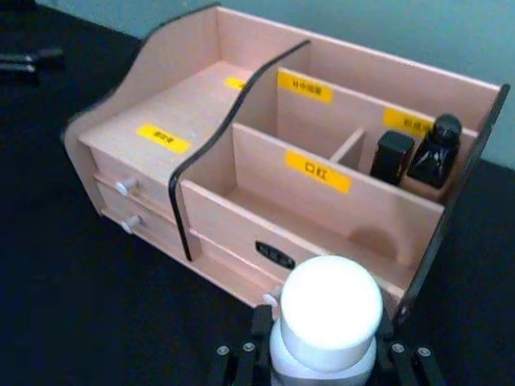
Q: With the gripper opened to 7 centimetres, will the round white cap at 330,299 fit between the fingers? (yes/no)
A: yes
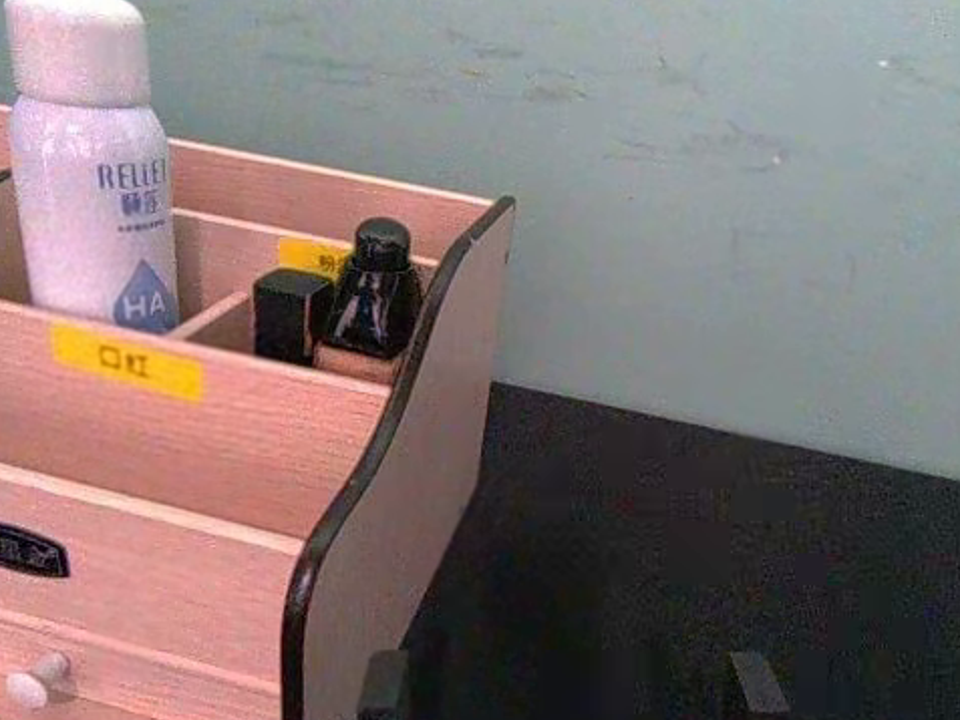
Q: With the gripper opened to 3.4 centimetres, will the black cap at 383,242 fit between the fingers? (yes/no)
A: yes
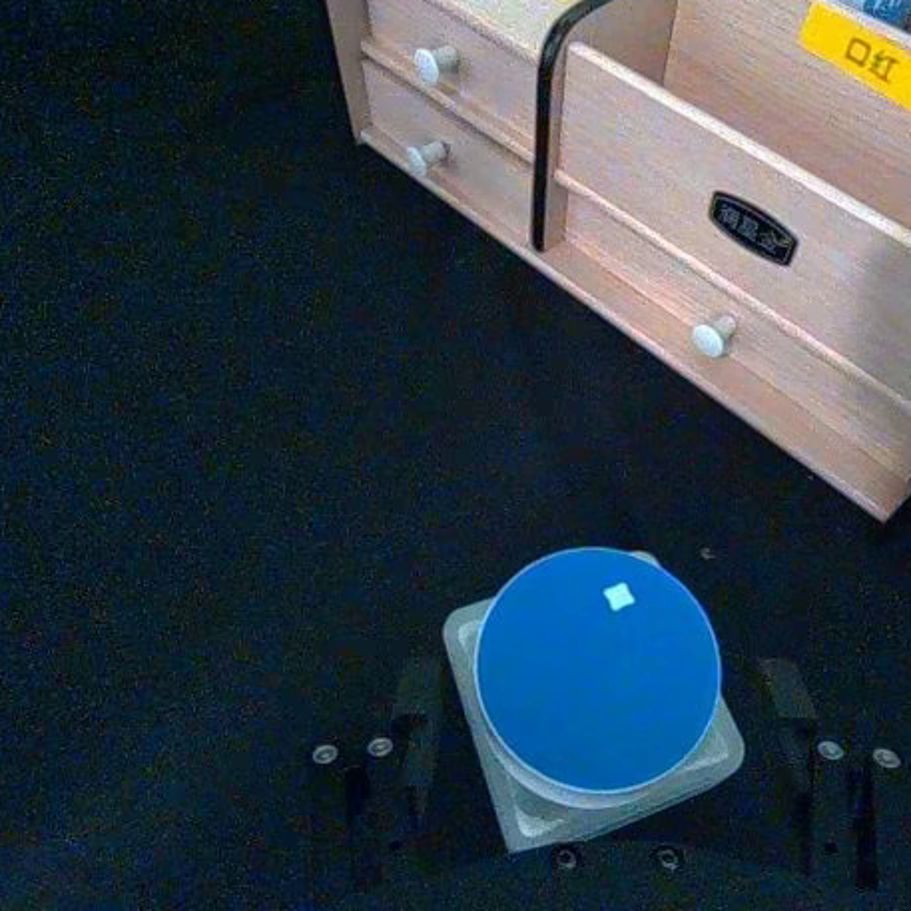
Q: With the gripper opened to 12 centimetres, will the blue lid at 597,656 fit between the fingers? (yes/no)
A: yes
